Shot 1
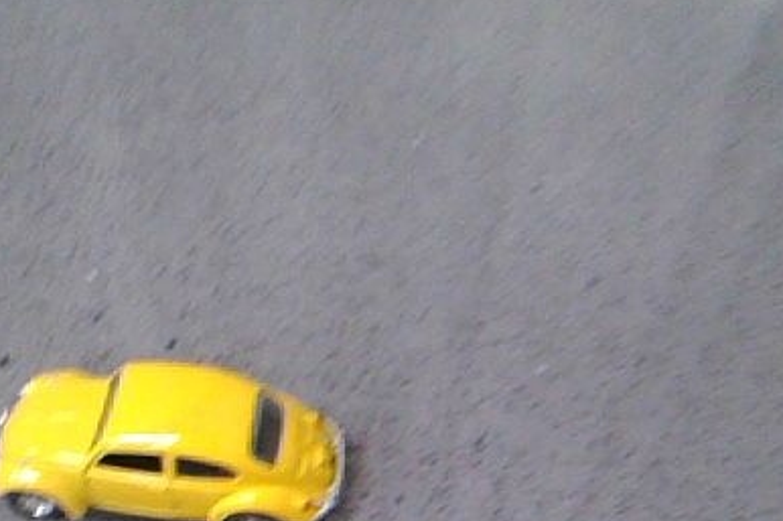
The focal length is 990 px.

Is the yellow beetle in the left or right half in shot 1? left
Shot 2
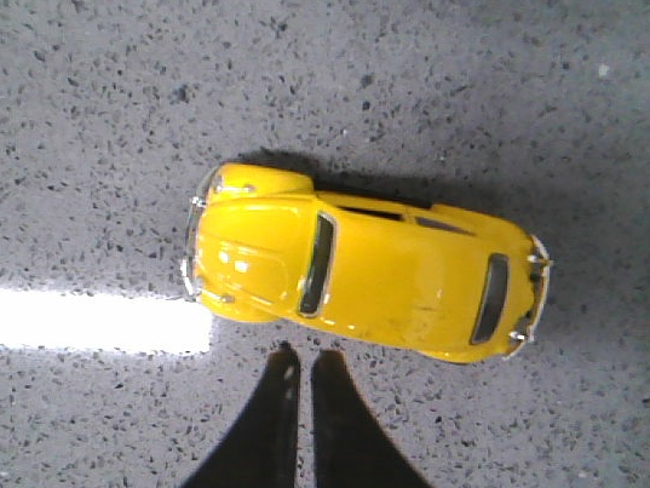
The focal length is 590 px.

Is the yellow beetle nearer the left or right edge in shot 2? right
